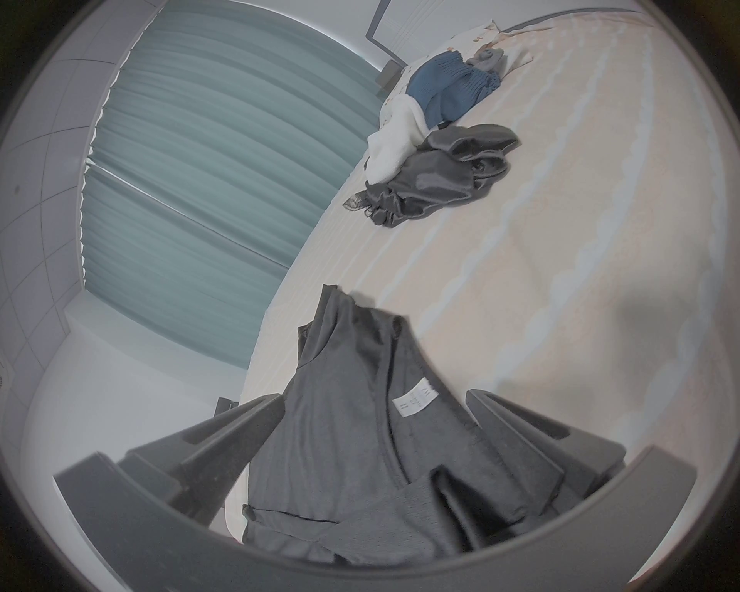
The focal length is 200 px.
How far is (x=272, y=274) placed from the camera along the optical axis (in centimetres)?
167.2

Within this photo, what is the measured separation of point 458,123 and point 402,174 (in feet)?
0.58

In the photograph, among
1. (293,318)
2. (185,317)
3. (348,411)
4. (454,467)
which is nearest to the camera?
(454,467)

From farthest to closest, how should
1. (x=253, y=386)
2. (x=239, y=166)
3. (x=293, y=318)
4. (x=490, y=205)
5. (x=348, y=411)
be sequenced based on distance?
(x=239, y=166), (x=253, y=386), (x=293, y=318), (x=348, y=411), (x=490, y=205)

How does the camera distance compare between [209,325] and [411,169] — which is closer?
[411,169]

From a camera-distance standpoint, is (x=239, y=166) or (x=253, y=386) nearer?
(x=253, y=386)

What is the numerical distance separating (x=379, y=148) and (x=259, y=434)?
37.6 cm

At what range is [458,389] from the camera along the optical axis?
12.4 centimetres

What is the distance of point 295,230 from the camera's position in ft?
4.95

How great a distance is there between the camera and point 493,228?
15.1cm

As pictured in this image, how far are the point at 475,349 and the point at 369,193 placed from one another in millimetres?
278

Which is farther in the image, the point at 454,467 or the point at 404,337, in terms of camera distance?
the point at 404,337

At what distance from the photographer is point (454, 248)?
0.596ft

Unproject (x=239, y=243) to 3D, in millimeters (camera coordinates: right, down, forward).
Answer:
(-1075, -440, 1459)

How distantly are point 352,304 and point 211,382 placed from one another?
2706 millimetres

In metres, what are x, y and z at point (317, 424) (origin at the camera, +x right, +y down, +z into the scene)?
(-0.070, 0.170, 0.234)

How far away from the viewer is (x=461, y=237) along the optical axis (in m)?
0.18

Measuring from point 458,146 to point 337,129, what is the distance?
1464mm

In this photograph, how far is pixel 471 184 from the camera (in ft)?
0.56

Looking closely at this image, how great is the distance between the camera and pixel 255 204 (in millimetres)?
1331

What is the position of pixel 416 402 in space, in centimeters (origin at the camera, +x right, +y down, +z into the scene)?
(3.6, 8.1, 14.0)

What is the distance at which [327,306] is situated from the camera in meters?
0.31

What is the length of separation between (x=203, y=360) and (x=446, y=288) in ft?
9.51
